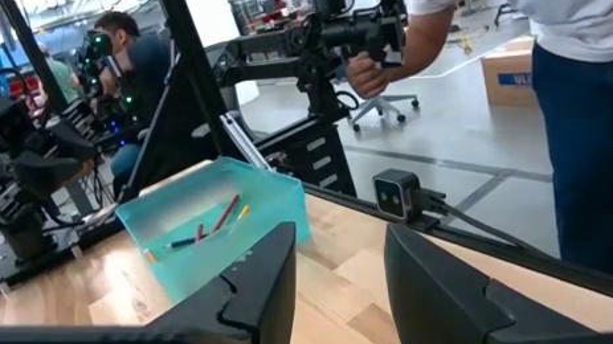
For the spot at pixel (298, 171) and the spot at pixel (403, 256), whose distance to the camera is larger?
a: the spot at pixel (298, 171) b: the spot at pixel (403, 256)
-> a
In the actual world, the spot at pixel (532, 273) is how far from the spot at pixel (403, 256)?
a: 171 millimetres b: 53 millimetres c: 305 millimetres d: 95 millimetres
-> c
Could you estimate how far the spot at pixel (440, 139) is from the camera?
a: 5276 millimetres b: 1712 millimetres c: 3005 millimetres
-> c
